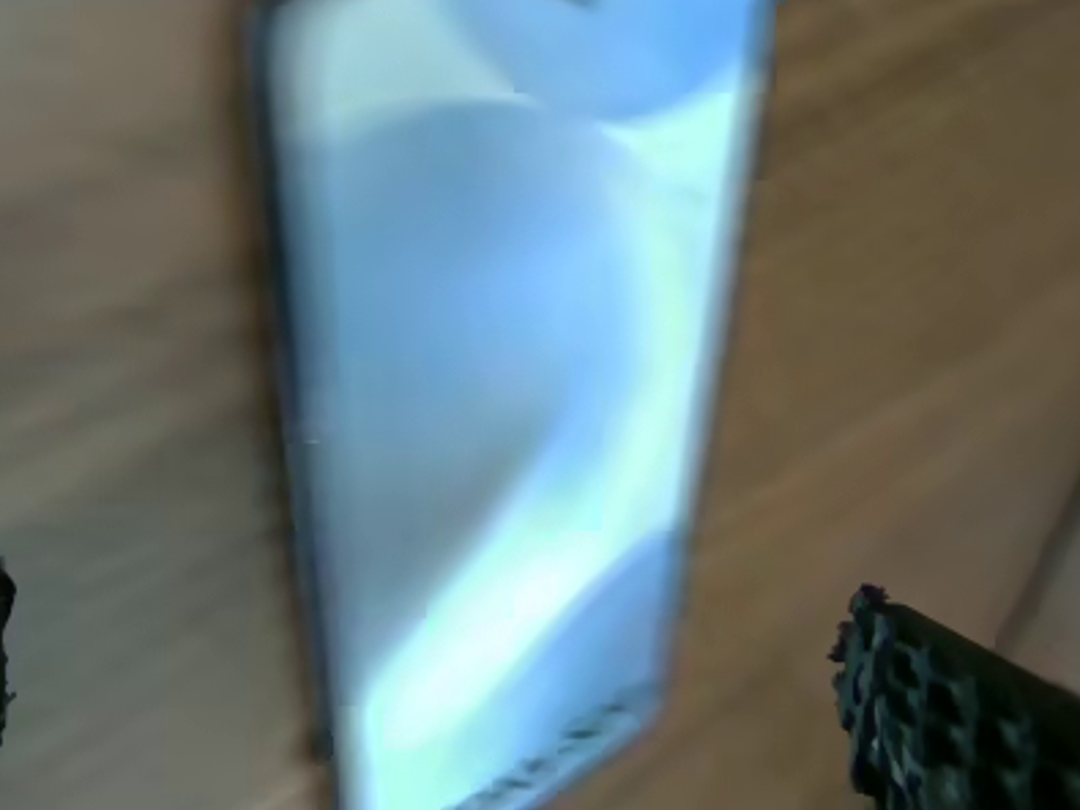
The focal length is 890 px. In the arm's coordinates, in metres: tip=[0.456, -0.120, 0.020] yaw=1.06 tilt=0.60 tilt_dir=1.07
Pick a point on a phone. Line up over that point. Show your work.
Phone: pixel (509, 88)
Spot straight below the gripper: (321, 528)
Gap right in the picture ≈ 0.024 m
Gap up in the picture ≈ 0.053 m
Picture right, in the arm's axes = (cos(yaw), sin(yaw)) = (cos(1.06), sin(1.06)) = (0.489, 0.872)
Picture up, in the arm's axes = (-sin(yaw), cos(yaw)) = (-0.872, 0.489)
Move = gap right × picture right + gap up × picture up = 0.024 × (0.489, 0.872) + 0.053 × (-0.872, 0.489) = (-0.034, 0.047) m
Target = tip + move = (0.456, -0.120) + (-0.034, 0.047) = (0.422, -0.073) m
Length of the move = √((-0.034)² + 0.047²) = 0.058 m
Lined up to begin with (within 0.02 m)? 0.058 ≥ 0.02, so no
